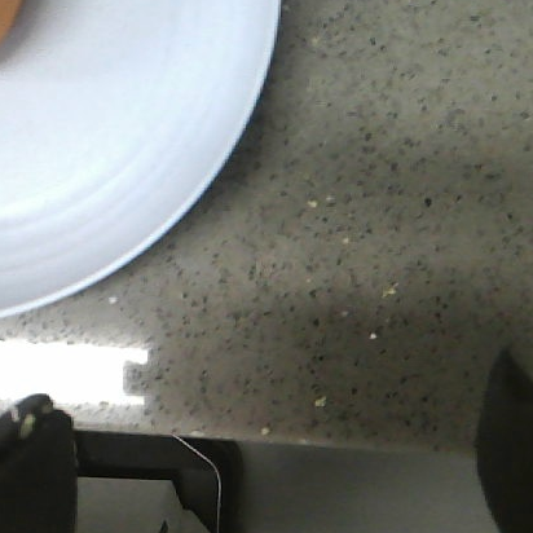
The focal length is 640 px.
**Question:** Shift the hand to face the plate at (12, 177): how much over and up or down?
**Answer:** 9.5 cm left, then 1.7 cm up

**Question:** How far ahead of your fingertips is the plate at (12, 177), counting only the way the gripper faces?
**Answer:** Approx. 13.2 cm

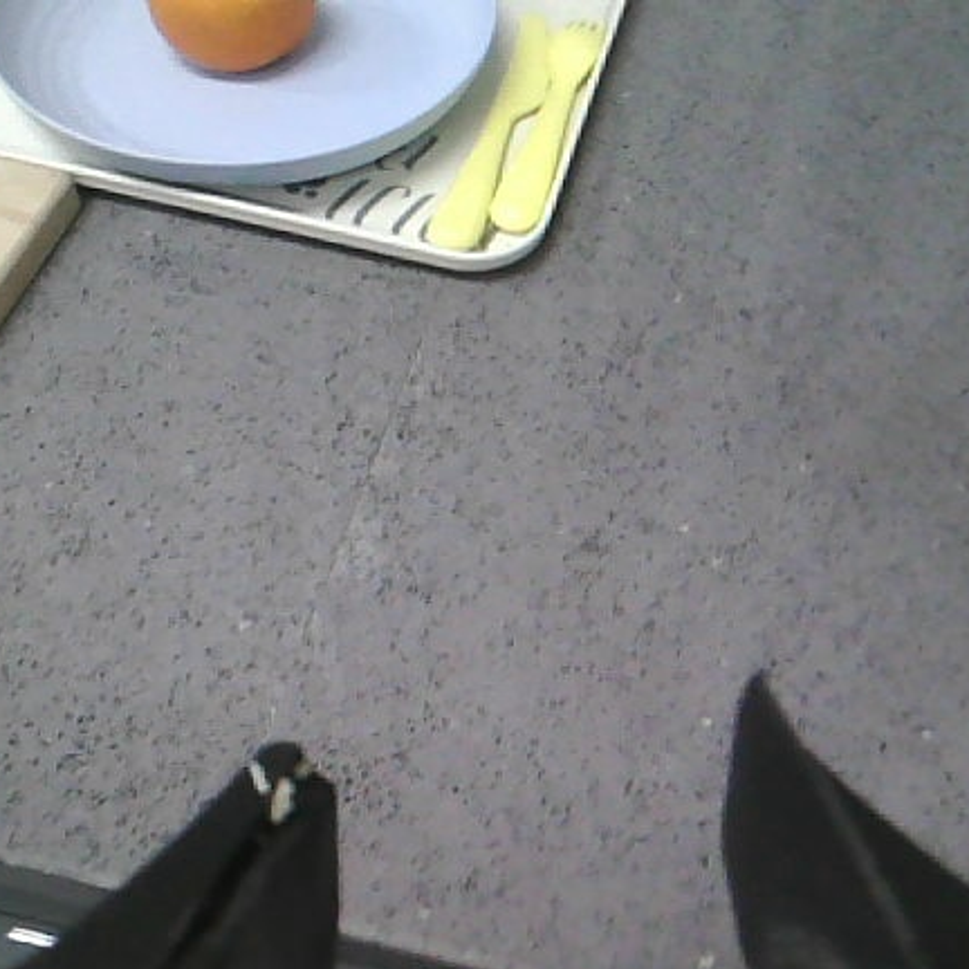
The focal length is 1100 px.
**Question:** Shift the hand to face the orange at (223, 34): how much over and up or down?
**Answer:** 12.5 cm left, then 9.5 cm up

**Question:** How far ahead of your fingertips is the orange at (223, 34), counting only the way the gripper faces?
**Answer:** Approx. 41.7 cm

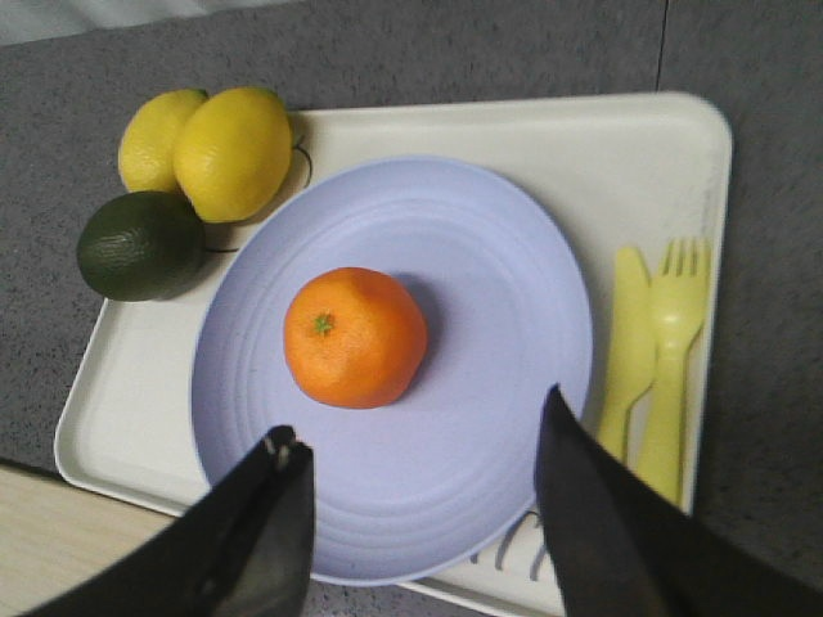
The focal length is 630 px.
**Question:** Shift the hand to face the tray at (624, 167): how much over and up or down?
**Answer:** 11.1 cm right, then 1.5 cm up

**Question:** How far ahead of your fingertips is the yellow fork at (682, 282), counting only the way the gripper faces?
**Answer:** Approx. 18.6 cm

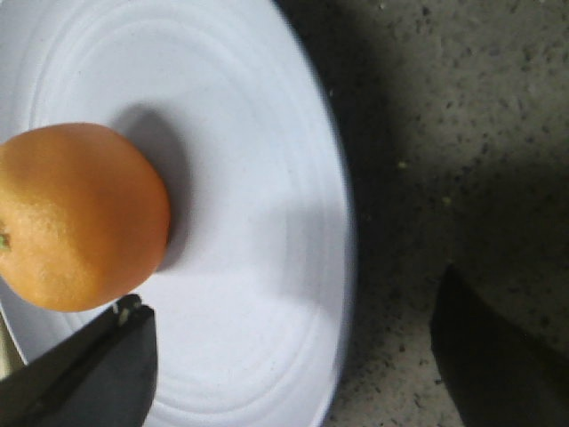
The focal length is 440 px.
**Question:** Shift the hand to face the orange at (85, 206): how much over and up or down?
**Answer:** 7.2 cm left, then 1.6 cm up

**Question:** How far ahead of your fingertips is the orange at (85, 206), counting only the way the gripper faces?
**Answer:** Approx. 4.5 cm

